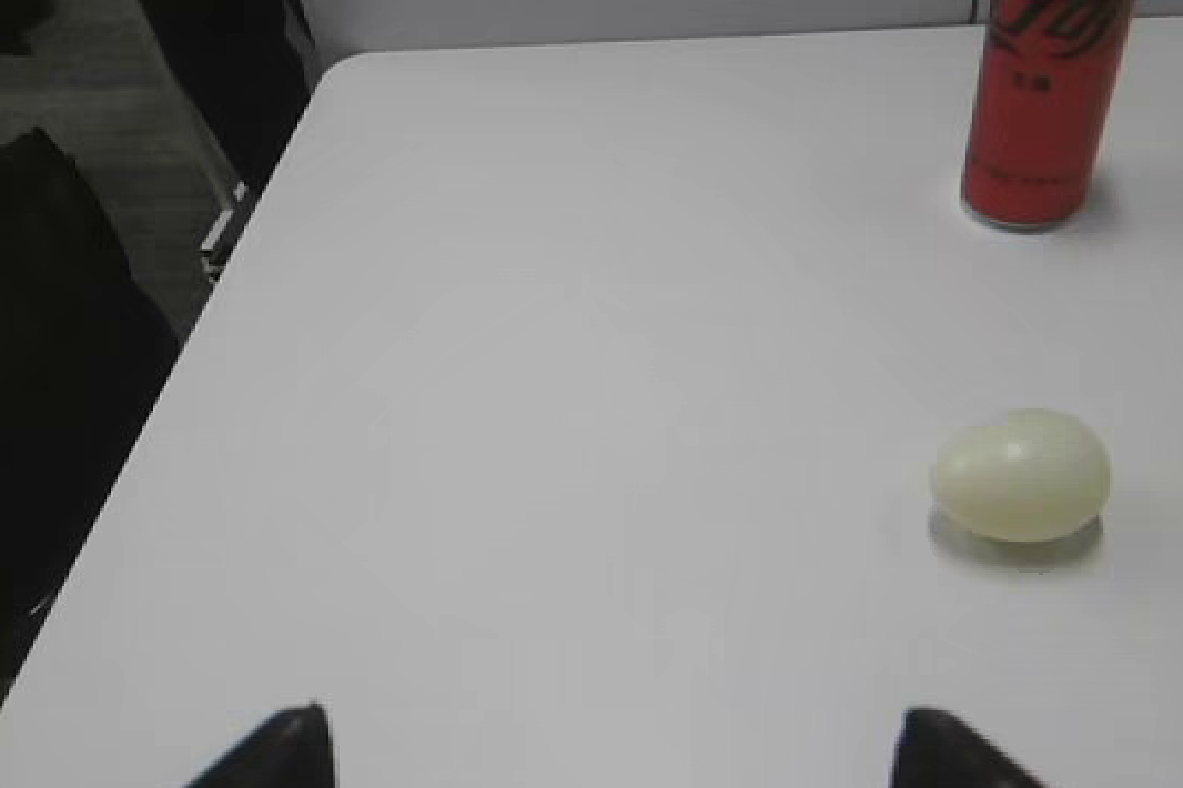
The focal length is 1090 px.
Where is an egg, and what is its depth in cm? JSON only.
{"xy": [1019, 476], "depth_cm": 35.0}
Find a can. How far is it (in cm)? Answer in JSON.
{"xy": [1037, 114], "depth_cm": 44.1}
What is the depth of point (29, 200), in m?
0.885
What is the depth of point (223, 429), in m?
0.454
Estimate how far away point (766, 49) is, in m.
0.599
